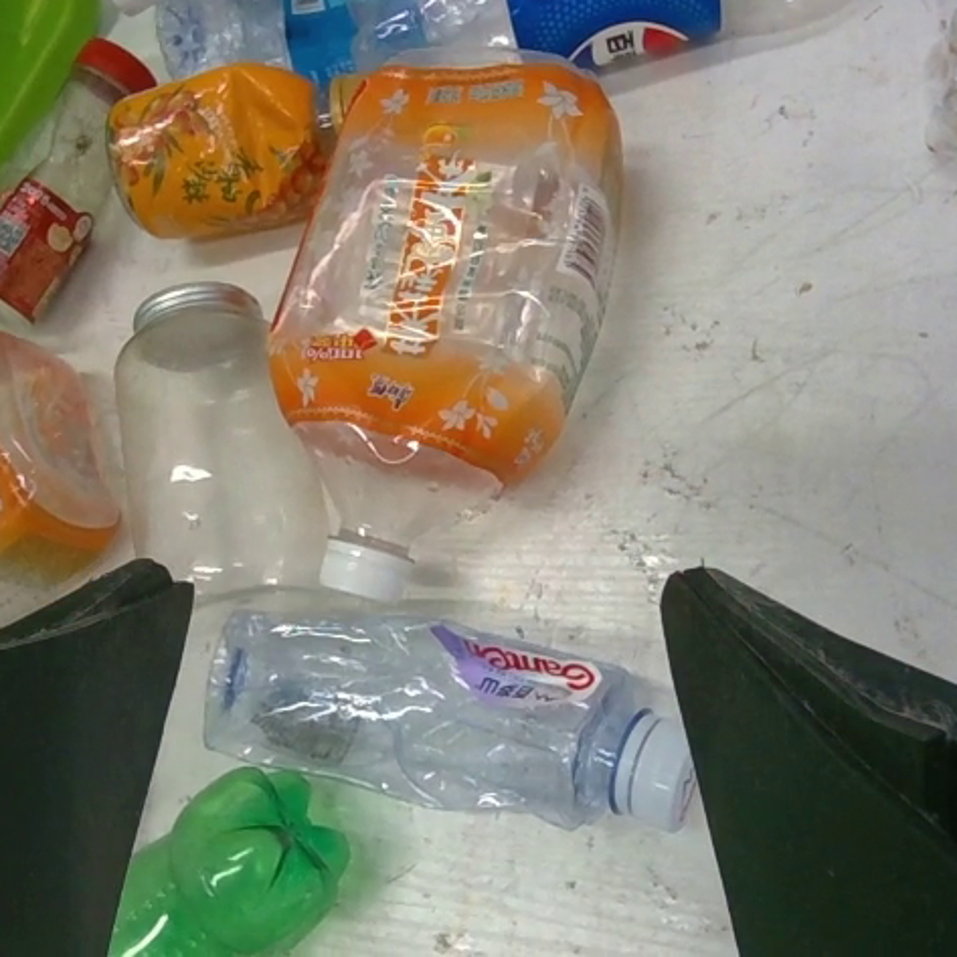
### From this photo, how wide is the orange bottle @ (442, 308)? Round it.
11 centimetres

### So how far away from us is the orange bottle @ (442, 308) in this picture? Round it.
30 centimetres

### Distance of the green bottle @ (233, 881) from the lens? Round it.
29 centimetres

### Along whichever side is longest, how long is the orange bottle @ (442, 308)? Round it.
19 centimetres

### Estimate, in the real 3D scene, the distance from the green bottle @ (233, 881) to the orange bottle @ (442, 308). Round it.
20 centimetres

